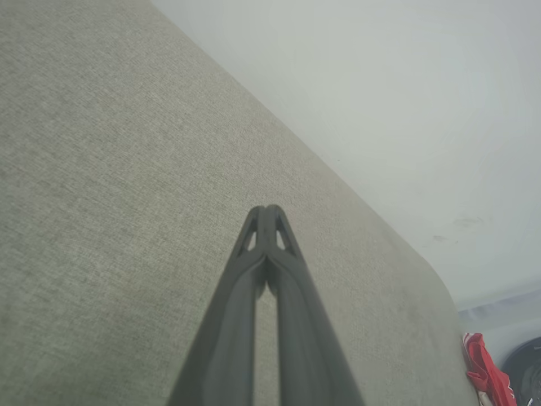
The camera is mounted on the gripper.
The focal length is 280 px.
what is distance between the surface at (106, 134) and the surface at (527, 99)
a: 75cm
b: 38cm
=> a
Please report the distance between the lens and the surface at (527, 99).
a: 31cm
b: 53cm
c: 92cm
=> b
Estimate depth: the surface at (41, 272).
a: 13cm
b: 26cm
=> a
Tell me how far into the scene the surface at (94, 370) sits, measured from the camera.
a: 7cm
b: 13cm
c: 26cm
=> b
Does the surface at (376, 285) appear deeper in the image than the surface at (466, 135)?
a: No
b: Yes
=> a
